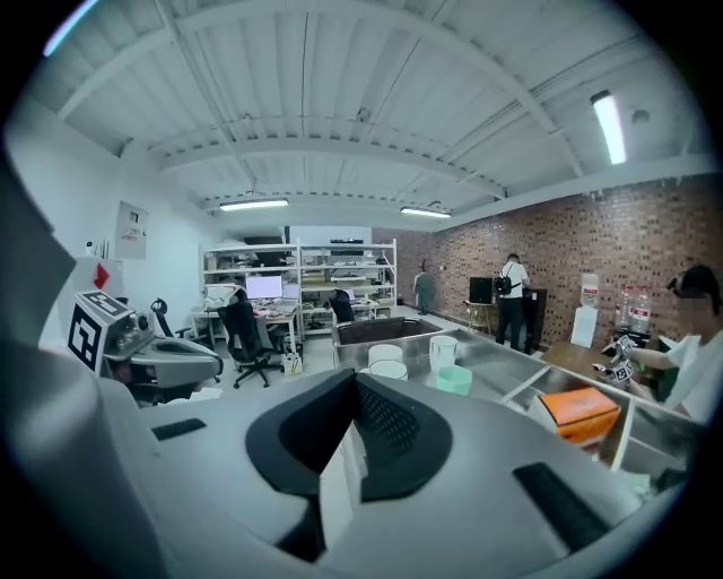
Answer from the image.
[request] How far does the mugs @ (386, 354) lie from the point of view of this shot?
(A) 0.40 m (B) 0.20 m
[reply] A
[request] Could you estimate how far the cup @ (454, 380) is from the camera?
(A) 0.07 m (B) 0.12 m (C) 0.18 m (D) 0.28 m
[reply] D
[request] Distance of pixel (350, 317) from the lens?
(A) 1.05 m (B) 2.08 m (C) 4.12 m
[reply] B
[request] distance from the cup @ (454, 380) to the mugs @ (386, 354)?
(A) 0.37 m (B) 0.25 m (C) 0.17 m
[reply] C
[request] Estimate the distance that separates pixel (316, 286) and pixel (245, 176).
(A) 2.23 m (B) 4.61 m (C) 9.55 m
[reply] A
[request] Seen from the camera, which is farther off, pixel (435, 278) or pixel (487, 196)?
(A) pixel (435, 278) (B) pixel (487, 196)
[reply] A
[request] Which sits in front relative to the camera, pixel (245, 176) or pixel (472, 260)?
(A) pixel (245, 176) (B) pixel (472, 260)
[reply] A
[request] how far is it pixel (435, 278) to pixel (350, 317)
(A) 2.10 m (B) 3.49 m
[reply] B
